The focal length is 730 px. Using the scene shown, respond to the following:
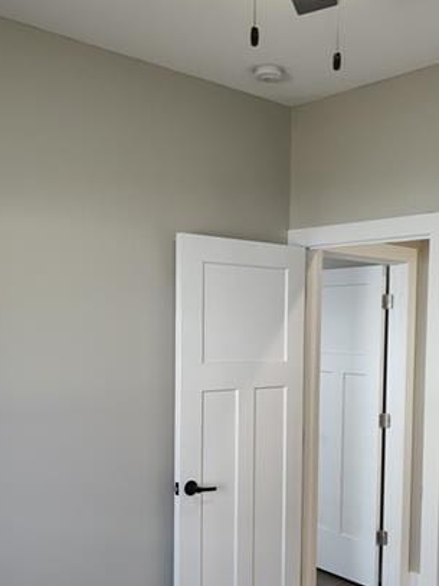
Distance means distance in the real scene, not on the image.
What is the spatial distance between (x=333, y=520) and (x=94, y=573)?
206 cm

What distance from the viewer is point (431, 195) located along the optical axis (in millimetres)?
3069

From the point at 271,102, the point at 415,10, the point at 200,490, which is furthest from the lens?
the point at 271,102

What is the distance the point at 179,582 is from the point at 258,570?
1.51 feet

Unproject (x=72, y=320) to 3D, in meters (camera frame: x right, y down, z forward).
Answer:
(-0.57, 0.11, 2.87)

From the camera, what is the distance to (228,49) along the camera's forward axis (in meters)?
2.99

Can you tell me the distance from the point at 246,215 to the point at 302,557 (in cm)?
173

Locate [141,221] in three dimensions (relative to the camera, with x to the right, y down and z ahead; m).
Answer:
(-0.32, -0.29, 3.11)

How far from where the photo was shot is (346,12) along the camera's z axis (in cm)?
259

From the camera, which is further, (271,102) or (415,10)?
(271,102)

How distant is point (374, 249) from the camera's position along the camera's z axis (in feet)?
13.0

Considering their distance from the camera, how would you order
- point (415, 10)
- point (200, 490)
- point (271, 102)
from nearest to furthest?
point (415, 10)
point (200, 490)
point (271, 102)

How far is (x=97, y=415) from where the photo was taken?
2.91 m

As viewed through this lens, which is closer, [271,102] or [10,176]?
[10,176]

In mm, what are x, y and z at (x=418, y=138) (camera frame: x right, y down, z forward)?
(845, -647, 3134)

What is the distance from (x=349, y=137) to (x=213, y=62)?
28.6 inches

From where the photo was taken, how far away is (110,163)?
304 centimetres

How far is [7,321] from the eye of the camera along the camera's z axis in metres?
2.69

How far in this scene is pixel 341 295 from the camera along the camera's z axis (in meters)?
4.51

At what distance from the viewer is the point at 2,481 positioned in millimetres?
2640

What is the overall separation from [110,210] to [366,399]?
2109mm

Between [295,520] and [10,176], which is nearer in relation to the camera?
[10,176]

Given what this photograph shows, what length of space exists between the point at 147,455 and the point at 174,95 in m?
1.55
